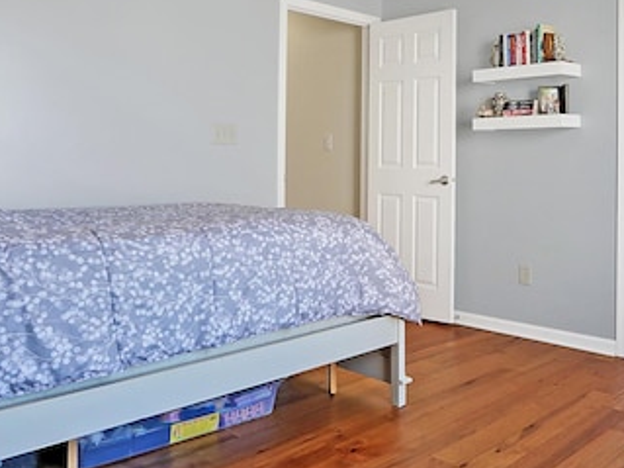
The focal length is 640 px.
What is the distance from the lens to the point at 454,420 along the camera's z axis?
8.39 ft

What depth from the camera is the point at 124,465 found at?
2.35m

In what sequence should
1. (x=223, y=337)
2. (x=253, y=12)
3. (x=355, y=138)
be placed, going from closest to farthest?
1. (x=223, y=337)
2. (x=253, y=12)
3. (x=355, y=138)

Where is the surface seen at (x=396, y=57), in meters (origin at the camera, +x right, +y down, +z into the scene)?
(0.57, -1.19, 4.23)

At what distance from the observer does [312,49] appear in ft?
16.4

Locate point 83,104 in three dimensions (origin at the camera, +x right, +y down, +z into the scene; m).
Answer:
(-1.08, -0.64, 3.31)

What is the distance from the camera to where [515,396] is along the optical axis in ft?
9.11

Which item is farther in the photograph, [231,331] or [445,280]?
[445,280]

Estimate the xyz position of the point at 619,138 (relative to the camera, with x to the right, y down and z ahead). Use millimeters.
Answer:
(1629, -503, 3172)

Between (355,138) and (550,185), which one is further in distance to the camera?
(355,138)

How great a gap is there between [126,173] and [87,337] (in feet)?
5.51

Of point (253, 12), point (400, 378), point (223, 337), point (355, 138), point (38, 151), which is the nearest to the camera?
point (223, 337)

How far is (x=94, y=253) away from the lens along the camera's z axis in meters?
1.95

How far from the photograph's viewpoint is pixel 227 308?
7.14ft

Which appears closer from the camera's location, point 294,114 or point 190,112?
point 190,112

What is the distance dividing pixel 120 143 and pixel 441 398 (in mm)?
2006

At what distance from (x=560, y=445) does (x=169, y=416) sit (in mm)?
1382

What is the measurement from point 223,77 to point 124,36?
1.89ft

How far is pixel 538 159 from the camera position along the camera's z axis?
3.58 meters

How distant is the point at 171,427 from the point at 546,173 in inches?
92.8

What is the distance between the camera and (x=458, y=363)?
3283 millimetres

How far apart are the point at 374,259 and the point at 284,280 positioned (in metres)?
0.45

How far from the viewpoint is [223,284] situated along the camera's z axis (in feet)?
7.13
